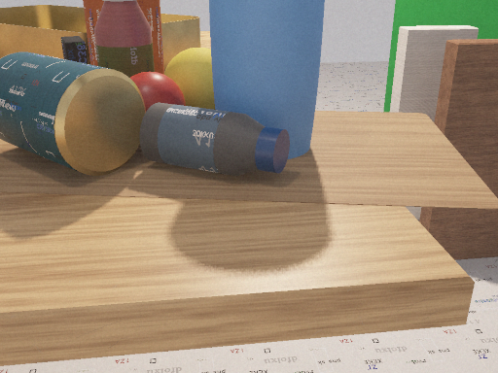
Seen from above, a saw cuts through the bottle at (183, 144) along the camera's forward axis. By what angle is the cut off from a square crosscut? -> 25 deg
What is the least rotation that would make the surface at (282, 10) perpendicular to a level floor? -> 0 deg
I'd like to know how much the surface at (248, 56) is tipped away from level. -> 89 deg
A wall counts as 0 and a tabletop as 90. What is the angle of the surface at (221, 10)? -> 0 deg
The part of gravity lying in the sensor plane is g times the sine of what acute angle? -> 66 deg
